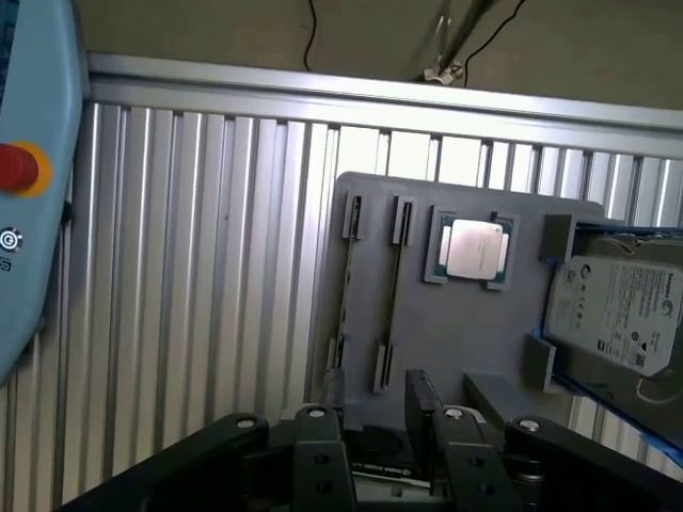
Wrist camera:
1. Point to any ram, then give the depth in millimeters.
(344, 286), 324mm
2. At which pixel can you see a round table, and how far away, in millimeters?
can't see any round table
3. Estimate, in the real 3D scene, the distance from the surface at (232, 57) to the surface at (200, 88). In millimeters, please. Leave out the unit.
945
4. Does the photo show a teach pendant?
yes
5. How far are the grey holder tray at (470, 331) and the surface at (518, 61) from each other in millimeters? Leave out the unit.
1097
6. Locate the slatted table and estimate the distance from the camera (millimeters).
(193, 267), 330mm
